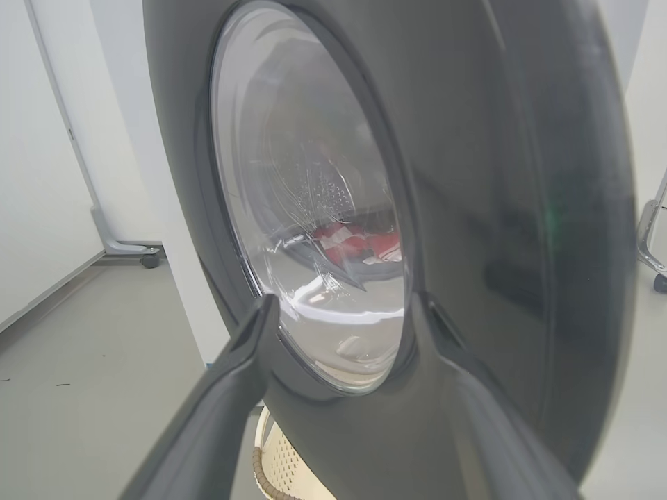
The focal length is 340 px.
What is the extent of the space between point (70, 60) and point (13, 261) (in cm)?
51.4

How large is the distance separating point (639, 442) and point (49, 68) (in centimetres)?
154.8

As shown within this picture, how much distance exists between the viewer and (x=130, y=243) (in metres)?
1.085

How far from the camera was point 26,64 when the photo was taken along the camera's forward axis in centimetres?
79.3

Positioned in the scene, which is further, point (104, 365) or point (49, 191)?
point (49, 191)

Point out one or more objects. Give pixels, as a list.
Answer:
- door [520, 173]

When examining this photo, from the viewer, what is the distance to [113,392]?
1.918 feet

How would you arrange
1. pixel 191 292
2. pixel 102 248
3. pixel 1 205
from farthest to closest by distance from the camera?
pixel 102 248, pixel 1 205, pixel 191 292

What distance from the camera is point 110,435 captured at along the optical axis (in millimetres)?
516

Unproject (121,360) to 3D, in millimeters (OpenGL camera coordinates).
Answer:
(-410, -213, -649)

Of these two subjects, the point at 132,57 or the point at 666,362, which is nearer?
the point at 132,57

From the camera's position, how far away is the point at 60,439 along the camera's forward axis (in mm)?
500

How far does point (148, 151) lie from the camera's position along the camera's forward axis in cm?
38.7

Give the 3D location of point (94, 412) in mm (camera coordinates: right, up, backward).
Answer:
(-397, -270, -549)

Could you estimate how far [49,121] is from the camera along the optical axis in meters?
0.867

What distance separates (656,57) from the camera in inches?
30.29

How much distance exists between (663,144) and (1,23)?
162.3cm

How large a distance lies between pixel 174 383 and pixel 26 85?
79.2 centimetres
